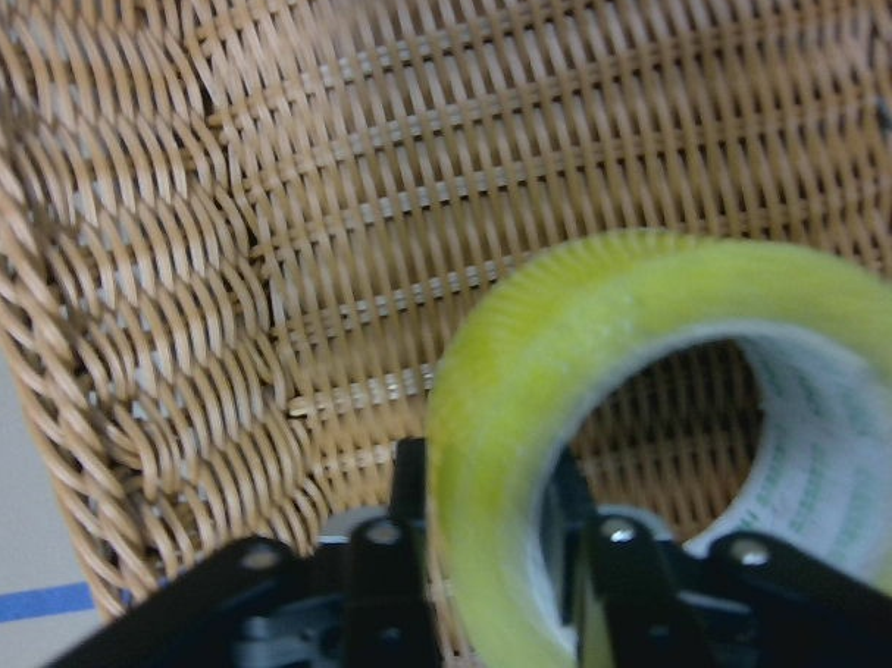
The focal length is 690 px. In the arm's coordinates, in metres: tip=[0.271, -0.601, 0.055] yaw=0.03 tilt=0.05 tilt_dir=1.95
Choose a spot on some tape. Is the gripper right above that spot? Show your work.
Tape: at (600, 307)
Going straight down, the gripper lands at: (483, 480)
Error right in the image ≈ 0.023 m
Error up in the image ≈ 0.041 m
Image right, in the arm's axes = (cos(yaw), sin(yaw)) = (cos(0.03), sin(0.03)) = (1.000, 0.030)
Image up, in the arm's axes = (-sin(yaw), cos(yaw)) = (-0.030, 1.000)
Move = error right × image right + error up × image up = 0.023 × (1.000, 0.030) + 0.041 × (-0.030, 1.000) = (0.022, 0.042) m
New position = tip + move = (0.271, -0.601) + (0.022, 0.042) = (0.293, -0.559) m
Length of the move = √(0.022² + 0.042²) = 0.047 m
Lined up (within 0.02 m)? 0.047 ≥ 0.02, so no
